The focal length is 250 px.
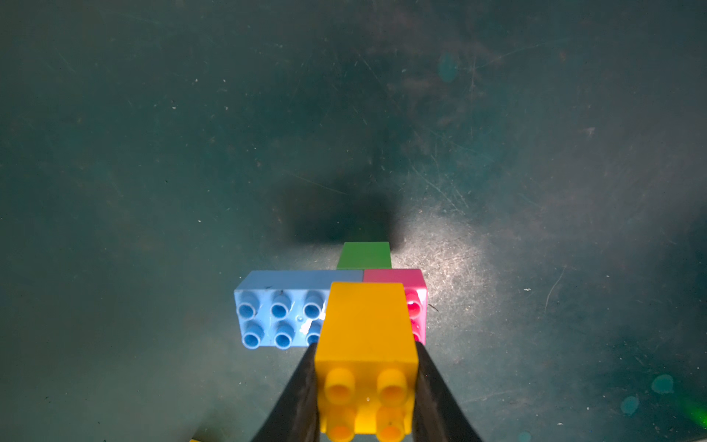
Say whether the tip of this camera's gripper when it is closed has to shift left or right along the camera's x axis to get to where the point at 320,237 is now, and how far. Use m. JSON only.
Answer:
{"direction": "left", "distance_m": 0.029}

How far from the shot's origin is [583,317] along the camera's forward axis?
18.2 cm

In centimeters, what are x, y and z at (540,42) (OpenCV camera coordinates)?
(10.5, -9.4, 14.4)

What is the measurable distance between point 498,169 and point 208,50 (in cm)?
19.8

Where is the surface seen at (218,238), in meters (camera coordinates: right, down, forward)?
(-0.105, 0.015, 0.185)

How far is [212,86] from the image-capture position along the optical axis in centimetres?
16.1

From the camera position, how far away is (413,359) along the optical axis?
7.8cm

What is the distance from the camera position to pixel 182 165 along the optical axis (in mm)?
174

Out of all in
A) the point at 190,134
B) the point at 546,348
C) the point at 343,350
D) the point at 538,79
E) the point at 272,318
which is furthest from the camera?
the point at 546,348

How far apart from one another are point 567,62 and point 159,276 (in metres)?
0.313

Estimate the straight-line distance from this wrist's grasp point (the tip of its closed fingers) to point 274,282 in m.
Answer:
0.059

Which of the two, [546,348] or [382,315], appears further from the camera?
[546,348]

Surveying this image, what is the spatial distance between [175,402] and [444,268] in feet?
0.872

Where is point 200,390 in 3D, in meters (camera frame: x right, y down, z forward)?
(-0.143, 0.145, 0.222)

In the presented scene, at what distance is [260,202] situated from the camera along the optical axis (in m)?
0.177

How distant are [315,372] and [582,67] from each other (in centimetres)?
20.4

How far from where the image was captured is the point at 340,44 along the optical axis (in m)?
0.151

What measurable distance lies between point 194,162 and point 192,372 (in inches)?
6.75

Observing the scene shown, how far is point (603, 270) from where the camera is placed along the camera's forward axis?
0.566 ft

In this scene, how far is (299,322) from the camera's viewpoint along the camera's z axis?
0.125 meters

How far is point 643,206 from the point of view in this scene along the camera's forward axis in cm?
16.1

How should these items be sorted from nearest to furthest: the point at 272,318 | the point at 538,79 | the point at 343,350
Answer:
the point at 343,350
the point at 272,318
the point at 538,79

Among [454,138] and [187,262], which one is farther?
[187,262]

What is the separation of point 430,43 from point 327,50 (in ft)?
0.204

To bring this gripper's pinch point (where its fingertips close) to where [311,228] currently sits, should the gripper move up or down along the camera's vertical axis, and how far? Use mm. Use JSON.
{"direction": "up", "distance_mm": 43}

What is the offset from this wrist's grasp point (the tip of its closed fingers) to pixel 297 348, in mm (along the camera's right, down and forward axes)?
(-52, 51, 109)

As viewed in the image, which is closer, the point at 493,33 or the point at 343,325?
the point at 343,325
